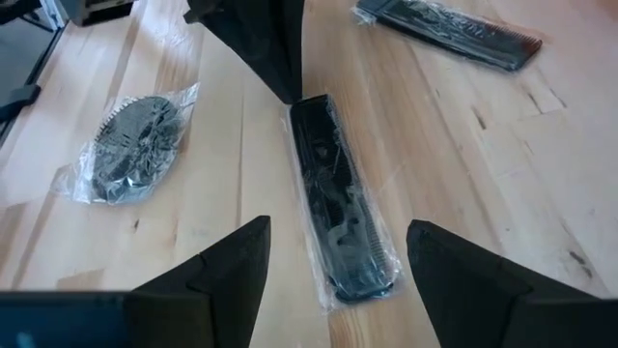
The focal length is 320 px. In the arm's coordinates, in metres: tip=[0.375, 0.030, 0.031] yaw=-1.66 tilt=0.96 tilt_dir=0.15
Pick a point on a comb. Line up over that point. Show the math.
Comb: at (357, 269)
Going straight down, the gripper lands at: (362, 263)
Offset right in the picture: about -0.002 m
Offset up in the picture: about -0.003 m
Picture right, in the arm's axes = (cos(yaw), sin(yaw)) = (cos(-1.66), sin(-1.66)) = (-0.089, -0.996)
Picture up, in the arm's axes = (-sin(yaw), cos(yaw)) = (0.996, -0.089)
Move = offset right * picture right + offset up * picture up = -0.002 * (-0.089, -0.996) + (-0.003) * (0.996, -0.089) = (-0.003, 0.002) m
Target = tip + move = (0.375, 0.030) + (-0.003, 0.002) = (0.372, 0.032) m
Length of the move = sqrt((-0.003)^2 + 0.002^2) = 0.004 m
Lined up before the move (within 0.02 m)? 0.004 < 0.02, so yes
